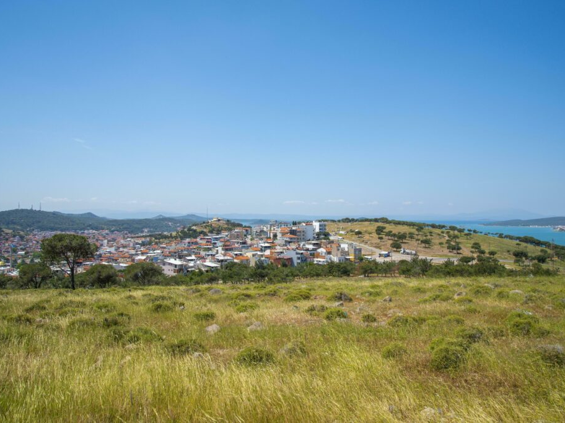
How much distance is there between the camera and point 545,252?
7401 cm

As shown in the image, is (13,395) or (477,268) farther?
(477,268)

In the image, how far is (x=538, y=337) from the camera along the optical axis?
22.4 ft

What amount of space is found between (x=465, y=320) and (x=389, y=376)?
643 cm

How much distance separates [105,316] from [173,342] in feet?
16.0

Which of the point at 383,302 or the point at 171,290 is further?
the point at 171,290

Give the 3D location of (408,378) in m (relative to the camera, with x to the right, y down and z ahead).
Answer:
(2.09, 2.79, 4.49)

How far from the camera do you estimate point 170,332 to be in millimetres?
8391

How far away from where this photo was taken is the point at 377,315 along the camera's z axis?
34.2 feet

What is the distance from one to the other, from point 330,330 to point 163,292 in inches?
584

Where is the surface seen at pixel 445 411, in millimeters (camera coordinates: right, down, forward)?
(1980, 2447, 3284)

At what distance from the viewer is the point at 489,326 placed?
786 cm

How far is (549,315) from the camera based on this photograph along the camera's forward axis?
944 cm

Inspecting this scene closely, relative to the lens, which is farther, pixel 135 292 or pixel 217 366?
pixel 135 292

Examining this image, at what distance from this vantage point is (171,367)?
4867 mm

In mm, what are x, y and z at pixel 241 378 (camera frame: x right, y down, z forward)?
(-592, 2492, 4083)

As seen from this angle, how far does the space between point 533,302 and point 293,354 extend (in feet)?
38.9

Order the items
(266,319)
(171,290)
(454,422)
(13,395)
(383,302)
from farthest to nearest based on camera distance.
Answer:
(171,290) → (383,302) → (266,319) → (13,395) → (454,422)

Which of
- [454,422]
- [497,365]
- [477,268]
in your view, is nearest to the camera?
[454,422]

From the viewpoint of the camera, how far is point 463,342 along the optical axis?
5824 mm

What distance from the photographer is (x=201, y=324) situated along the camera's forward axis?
9325 mm

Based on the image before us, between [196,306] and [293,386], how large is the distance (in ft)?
32.6

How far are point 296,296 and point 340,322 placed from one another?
620cm
